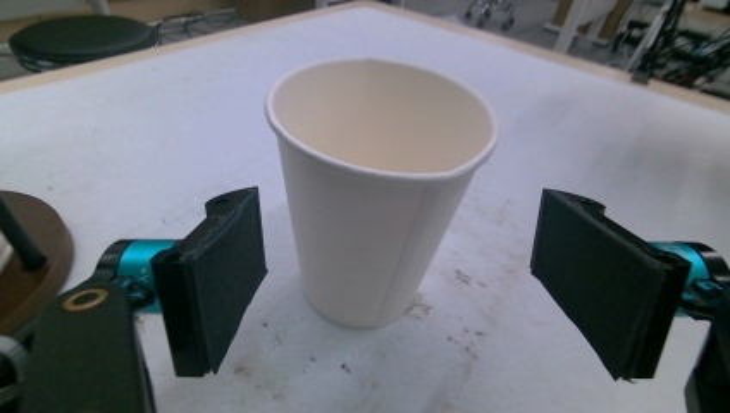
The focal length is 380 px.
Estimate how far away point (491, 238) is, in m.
0.208
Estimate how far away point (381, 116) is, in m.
0.152
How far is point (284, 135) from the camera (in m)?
0.099
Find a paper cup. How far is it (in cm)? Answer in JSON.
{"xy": [379, 184], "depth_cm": 9.4}
